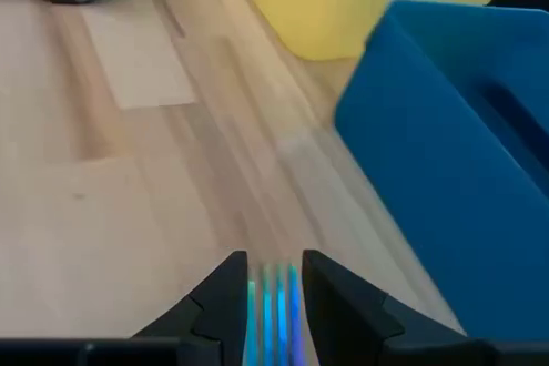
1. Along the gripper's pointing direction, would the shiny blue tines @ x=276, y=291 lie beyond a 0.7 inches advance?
Yep.
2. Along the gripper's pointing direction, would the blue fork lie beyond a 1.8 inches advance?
Nope.
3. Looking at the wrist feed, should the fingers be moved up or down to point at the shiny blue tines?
down
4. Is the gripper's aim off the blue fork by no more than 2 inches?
Yep.
